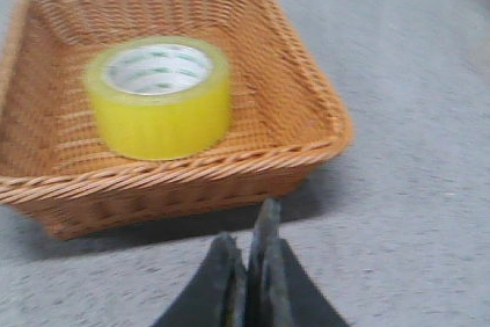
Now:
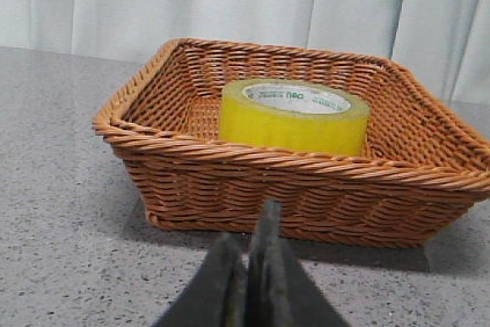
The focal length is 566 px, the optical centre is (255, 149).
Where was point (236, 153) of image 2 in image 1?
[108, 185]
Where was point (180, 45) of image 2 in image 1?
out of view
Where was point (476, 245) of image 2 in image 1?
[338, 173]
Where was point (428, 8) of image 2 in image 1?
out of view
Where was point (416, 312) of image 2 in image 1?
hidden
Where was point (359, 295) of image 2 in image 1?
hidden
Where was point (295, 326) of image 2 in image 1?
on the gripper
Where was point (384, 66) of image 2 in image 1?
out of view
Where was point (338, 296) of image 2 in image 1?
hidden
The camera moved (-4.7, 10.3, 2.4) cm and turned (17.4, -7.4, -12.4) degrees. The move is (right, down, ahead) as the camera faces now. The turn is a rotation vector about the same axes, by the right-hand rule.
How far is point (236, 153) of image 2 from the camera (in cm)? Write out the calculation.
Match in image 1: (108, 185)
Lens distortion: small
Corrected for the turn = (108, 185) rotated by (-17.4, 7.4, 12.4) degrees = (154, 335)
Parallax in y = 335 - 153 = 182 px
Pixels from centre = 335 - 149 = 186 px
Depth = (focal length * move down - pixels from centre * move ahead) / parallax = (566 * 10.3 - 186 * 2.4) / 182 = (5829.8 - 446.4) / 182 = 5383.4 / 182 = 29.6 cm
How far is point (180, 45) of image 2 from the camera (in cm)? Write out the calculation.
Match in image 1: out of view, so can't triangulate
Depth: about 59.6 cm
